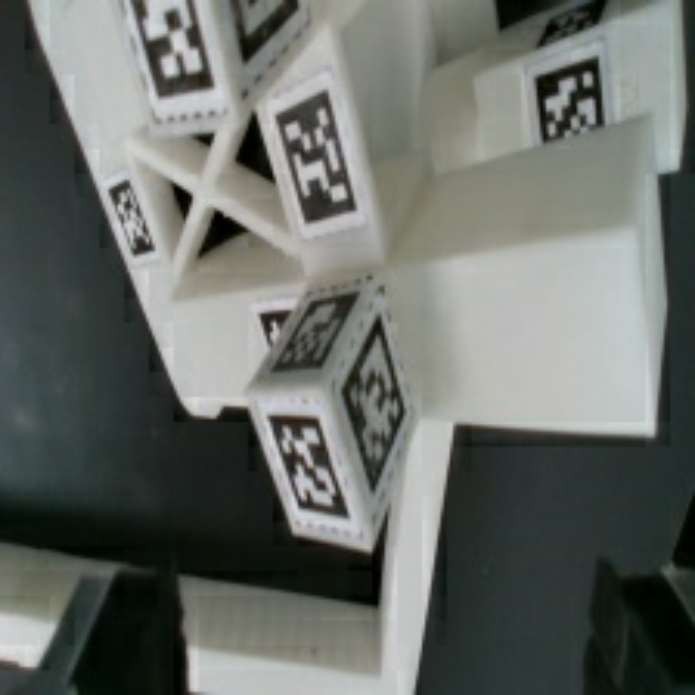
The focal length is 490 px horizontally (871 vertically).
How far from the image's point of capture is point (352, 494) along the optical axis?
130 millimetres

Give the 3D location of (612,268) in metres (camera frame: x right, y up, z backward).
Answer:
(0.056, 0.009, -0.106)

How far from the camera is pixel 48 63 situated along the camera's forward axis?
21.9cm

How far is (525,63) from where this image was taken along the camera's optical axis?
0.172 m

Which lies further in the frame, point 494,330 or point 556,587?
point 556,587

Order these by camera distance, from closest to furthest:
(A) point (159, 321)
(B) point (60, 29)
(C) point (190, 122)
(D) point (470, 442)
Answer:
(C) point (190, 122) < (B) point (60, 29) < (A) point (159, 321) < (D) point (470, 442)

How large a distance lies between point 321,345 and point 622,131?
82 millimetres

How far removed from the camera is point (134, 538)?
0.290 m

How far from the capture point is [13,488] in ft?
0.917

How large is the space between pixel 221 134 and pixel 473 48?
0.105 metres

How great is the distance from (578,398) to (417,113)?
0.340 ft

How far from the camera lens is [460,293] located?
12.9cm

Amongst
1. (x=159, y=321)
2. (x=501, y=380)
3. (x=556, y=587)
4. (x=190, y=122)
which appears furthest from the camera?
(x=556, y=587)

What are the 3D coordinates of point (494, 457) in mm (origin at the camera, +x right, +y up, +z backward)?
(80, -37, -275)

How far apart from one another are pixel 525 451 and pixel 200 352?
17.7cm

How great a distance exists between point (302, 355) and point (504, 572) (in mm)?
208

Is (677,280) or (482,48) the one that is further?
(677,280)

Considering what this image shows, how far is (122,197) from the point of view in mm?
213

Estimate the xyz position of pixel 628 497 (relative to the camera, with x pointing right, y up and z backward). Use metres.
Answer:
(0.159, -0.051, -0.283)

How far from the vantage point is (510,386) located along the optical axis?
0.129m

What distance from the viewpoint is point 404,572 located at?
0.847 feet

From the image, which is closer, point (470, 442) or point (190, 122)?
point (190, 122)

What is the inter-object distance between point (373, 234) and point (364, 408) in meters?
0.028
